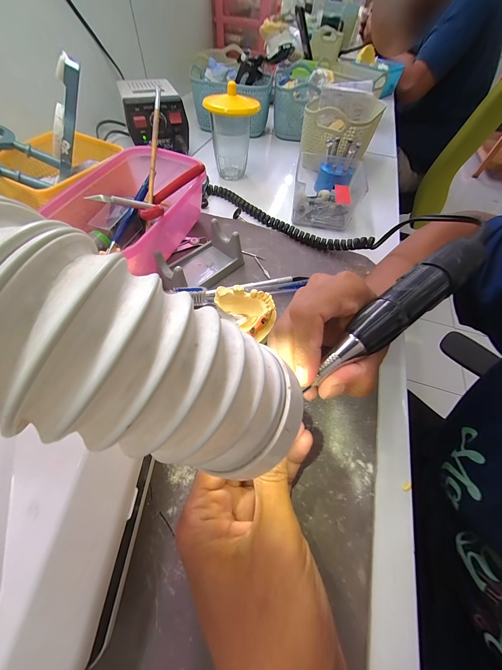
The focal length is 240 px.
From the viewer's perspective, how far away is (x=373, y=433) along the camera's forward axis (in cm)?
20.0

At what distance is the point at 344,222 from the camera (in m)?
0.354

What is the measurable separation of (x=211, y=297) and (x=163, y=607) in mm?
239

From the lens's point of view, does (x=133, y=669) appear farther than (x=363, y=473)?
No

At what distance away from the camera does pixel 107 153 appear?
0.333 metres

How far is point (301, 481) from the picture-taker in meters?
0.179

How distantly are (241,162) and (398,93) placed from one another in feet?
2.613

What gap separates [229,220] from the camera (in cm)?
35.1

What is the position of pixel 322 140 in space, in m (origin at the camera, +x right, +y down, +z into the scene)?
(0.124, -0.334, 0.408)

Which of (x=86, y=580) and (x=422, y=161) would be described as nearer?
(x=86, y=580)

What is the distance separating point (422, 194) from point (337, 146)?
0.974 metres

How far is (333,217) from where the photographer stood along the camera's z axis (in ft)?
1.175

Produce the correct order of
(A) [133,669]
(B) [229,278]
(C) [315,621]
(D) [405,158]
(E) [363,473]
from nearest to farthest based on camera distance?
(C) [315,621] → (A) [133,669] → (E) [363,473] → (B) [229,278] → (D) [405,158]

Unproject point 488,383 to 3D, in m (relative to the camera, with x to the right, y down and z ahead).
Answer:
(0.269, 0.055, 0.268)

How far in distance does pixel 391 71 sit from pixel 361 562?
3.767 ft

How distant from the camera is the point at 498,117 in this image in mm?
855

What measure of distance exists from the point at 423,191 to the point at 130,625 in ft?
4.834

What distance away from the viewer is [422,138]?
3.023 feet

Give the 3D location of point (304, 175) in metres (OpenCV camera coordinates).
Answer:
(0.085, -0.254, 0.377)

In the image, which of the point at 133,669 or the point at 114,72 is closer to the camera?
the point at 133,669

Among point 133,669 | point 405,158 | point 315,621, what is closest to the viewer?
point 315,621

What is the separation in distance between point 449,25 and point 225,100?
0.927 metres

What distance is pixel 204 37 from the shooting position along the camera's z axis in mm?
731
